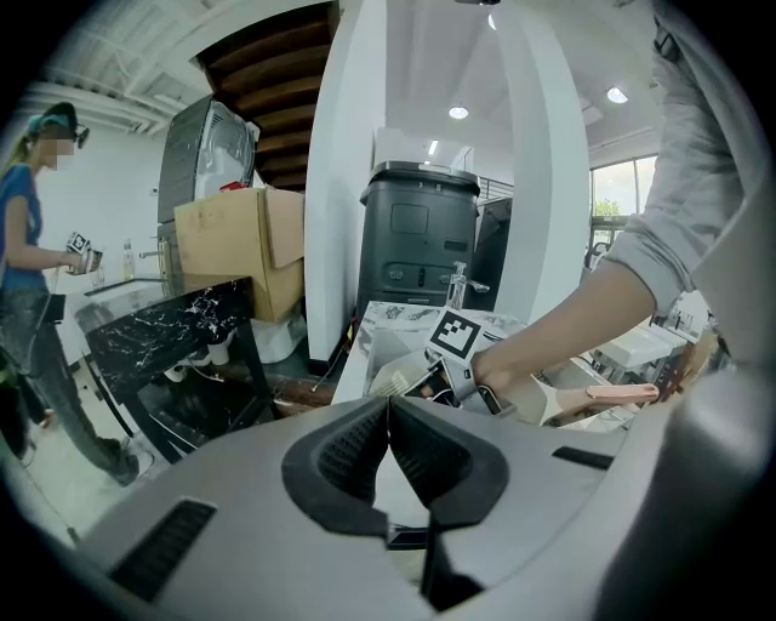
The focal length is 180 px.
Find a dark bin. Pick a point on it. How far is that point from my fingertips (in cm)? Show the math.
Where the fingertips would meet: at (400, 390), depth ≈ 11.0 cm
Dark bin: at (418, 237), depth ≈ 78.6 cm
Ahead = object depth - fingertip depth = 78.6 - 11.0 = 67.6 cm
Right of the fingertips ≈ 13.3 cm
Down from the fingertips ≈ -36.5 cm
Straight-line distance = √(ahead² + right² + down²) = √(67.6² + 13.3² + (-36.5)²) = 78.0 cm
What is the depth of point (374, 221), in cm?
79.8
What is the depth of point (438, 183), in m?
0.71
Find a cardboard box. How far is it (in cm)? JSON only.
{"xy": [237, 243], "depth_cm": 50.3}
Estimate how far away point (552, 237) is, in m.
0.47
